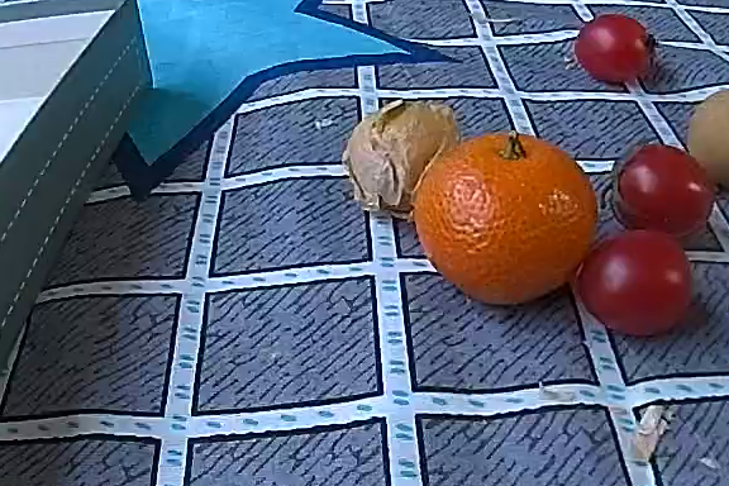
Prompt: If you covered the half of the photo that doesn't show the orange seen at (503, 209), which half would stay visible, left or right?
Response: right

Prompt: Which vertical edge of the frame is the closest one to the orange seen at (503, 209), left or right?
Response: right

